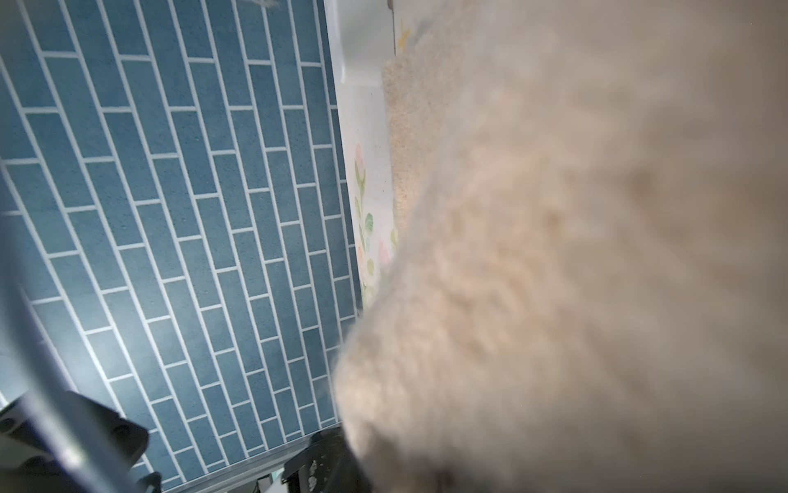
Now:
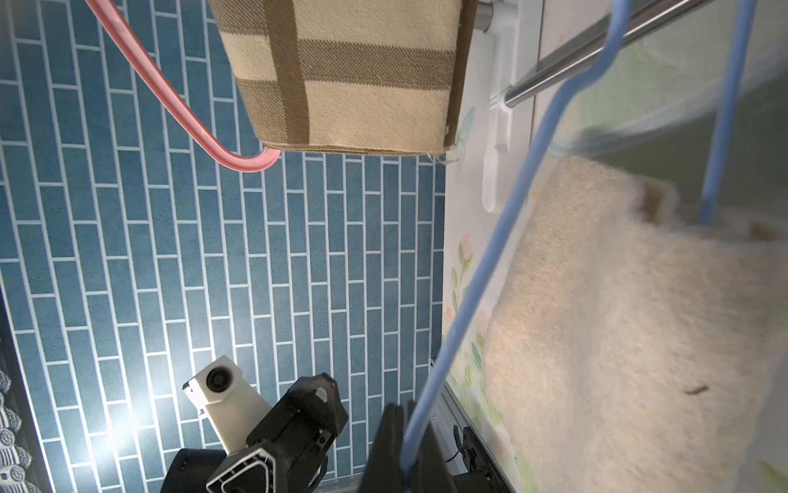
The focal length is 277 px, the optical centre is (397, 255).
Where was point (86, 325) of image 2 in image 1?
out of view
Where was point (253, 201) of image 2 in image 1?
[43, 129]
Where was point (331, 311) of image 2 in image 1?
[217, 271]
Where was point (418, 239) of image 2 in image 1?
[318, 168]
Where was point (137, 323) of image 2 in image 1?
out of view
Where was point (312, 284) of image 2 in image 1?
[179, 240]
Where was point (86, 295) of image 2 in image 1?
out of view
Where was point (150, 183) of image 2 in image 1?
out of view
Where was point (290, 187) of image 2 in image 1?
[104, 104]
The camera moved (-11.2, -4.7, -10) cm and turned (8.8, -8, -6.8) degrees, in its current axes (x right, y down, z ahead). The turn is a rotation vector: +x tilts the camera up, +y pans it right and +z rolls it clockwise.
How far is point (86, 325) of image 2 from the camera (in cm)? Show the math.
Same point in image 1: out of view, so can't triangulate
Depth ≈ 53.3 cm
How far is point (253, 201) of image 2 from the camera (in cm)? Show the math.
Same point in image 1: (43, 129)
Lens distortion: small, but non-square pixels can throw off triangulation
Depth ≈ 56.8 cm
